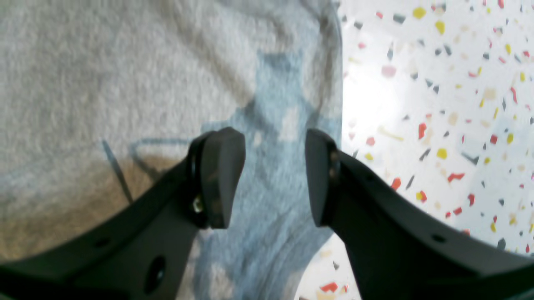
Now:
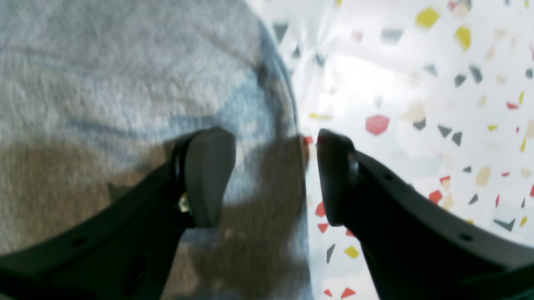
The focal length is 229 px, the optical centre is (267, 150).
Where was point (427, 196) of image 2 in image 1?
[414, 133]
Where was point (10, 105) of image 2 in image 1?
[193, 34]
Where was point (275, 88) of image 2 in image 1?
[332, 51]
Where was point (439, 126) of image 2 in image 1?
[421, 91]
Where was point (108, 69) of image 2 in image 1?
[248, 25]
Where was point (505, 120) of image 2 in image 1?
[460, 95]
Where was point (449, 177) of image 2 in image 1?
[427, 124]
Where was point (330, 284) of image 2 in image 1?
hidden
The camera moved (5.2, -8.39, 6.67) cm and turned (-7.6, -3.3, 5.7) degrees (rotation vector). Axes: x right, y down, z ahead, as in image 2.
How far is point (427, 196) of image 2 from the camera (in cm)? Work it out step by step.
Same point in image 1: (414, 133)
Lens distortion: small
Corrected for the turn = (414, 133) rotated by (7.6, 3.3, -5.7) degrees = (433, 84)
Shift in y = 84 - 196 = -112 px
Pixels from centre = 84 - 150 = -66 px
Depth = (focal length * move down - pixels from centre * move ahead) / shift = (229 * (-8.39) - (-66) * 6.67) / (-112) = (-1921.31 - (-440.22)) / (-112) = -1481.09 / (-112) = 13.2 cm
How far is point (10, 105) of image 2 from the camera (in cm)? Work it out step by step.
Same point in image 1: (193, 34)
Lens distortion: too large to triangulate
Estimated depth ~ 9.3 cm
